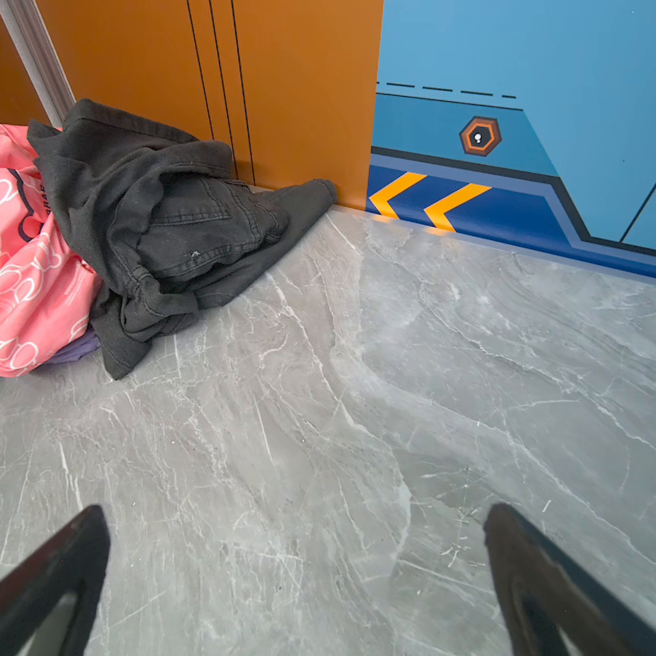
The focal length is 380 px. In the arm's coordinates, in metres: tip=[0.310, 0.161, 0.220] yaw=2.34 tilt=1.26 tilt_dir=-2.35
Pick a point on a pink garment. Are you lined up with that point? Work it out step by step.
Pink garment: at (13, 285)
Going straight down, the gripper lands at: (311, 641)
Error right in the image ≈ -0.240 m
Error up in the image ≈ 0.207 m
Image right, in the arm's axes = (cos(yaw), sin(yaw)) = (cos(2.34), sin(2.34)) = (-0.696, 0.718)
Image up, in the arm's axes = (-sin(yaw), cos(yaw)) = (-0.718, -0.696)
Move = error right × image right + error up × image up = -0.240 × (-0.696, 0.718) + 0.207 × (-0.718, -0.696) = (0.018, -0.316) m
Goal = tip + move = (0.310, 0.161) + (0.018, -0.316) = (0.328, -0.155) m
Length of the move = √(0.018² + (-0.316)²) = 0.317 m
Lined up (within 0.02 m)? 0.317 ≥ 0.02, so no
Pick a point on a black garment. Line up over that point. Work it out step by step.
Black garment: at (171, 228)
Going straight down, the gripper lands at: (311, 641)
Error right in the image ≈ -0.136 m
Error up in the image ≈ 0.310 m
Image right, in the arm's axes = (cos(yaw), sin(yaw)) = (cos(2.34), sin(2.34)) = (-0.696, 0.718)
Image up, in the arm's axes = (-sin(yaw), cos(yaw)) = (-0.718, -0.696)
Move = error right × image right + error up × image up = -0.136 × (-0.696, 0.718) + 0.310 × (-0.718, -0.696) = (-0.128, -0.313) m
Goal = tip + move = (0.310, 0.161) + (-0.128, -0.313) = (0.182, -0.152) m
Length of the move = √((-0.128)² + (-0.313)²) = 0.338 m
Lined up to begin with (within 0.02 m)? 0.338 ≥ 0.02, so no
